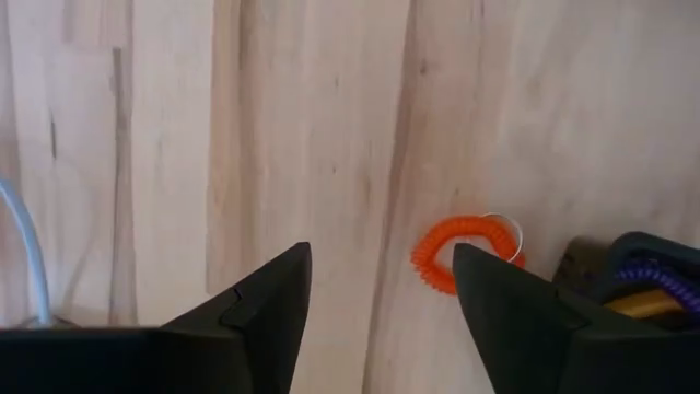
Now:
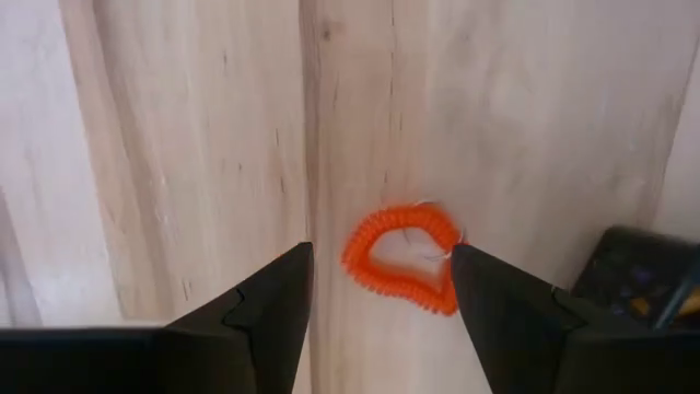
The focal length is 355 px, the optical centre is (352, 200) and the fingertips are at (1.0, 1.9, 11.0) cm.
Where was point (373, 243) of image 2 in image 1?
[441, 245]
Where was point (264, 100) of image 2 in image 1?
[363, 117]
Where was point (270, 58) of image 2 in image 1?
[374, 85]
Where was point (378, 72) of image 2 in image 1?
[461, 106]
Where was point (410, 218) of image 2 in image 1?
[477, 226]
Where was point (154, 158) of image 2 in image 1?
[262, 153]
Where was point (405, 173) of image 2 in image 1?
[474, 189]
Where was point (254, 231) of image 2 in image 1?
[336, 225]
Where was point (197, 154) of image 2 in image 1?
[299, 155]
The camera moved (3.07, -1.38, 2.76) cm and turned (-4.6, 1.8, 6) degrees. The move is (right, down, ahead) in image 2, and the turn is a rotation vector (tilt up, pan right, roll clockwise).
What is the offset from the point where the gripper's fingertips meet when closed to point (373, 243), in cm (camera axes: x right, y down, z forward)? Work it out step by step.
Match in image 1: (441, 245)
Lens distortion: small
Corrected for the turn = (441, 245) rotated by (4.6, -1.8, -6) degrees = (431, 207)
Shift in x = 431 − 373 = 58 px
Pixels from centre = 431 − 352 = 79 px
Depth = (focal length × move right − pixels from centre × move ahead) / shift = (355 × 3.07 − 79 × 2.76) / 58 = (1089.85 − 218.04) / 58 = 871.81 / 58 = 15.0 cm
Right of the camera = (x − centre x) × depth / focal length = (373 − 352) × 15.0 / 355 = 0.9 cm
Down from the camera = (y − centre y) × depth / focal length = (243 − 200) × 15.0 / 355 = 1.8 cm
From the fingertips = (right, down, depth) − fingertips = (0.9, 1.8, 15.0) − (1.0, 1.9, 11.0) = (-0.1, -0.1, 4.0) cm
Would closing now pinch that exact spot? no
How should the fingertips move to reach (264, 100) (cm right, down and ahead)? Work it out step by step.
Match in image 1: (363, 117)
Lens distortion: small
Corrected for the turn = (363, 117) rotated by (4.6, -1.8, -6) degrees = (342, 86)
Shift in x = 342 − 264 = 78 px
Pixels from centre = 342 − 352 = -10 px
Depth = (focal length × move right − pixels from centre × move ahead) / shift = (355 × 3.07 − (-10) × 2.76) / 78 = (1089.85 − (-27.6)) / 78 = 1117.45 / 78 = 14.3 cm
Right of the camera = (x − centre x) × depth / focal length = (264 − 352) × 14.3 / 355 = -3.5 cm
Down from the camera = (y − centre y) × depth / focal length = (100 − 200) × 14.3 / 355 = -4.0 cm
From the fingertips = (right, down, depth) − fingertips = (-3.5, -4.0, 14.3) − (1.0, 1.9, 11.0) = (-4.5, -5.9, 3.3) cm
Would closing now pinch that exact spot? no
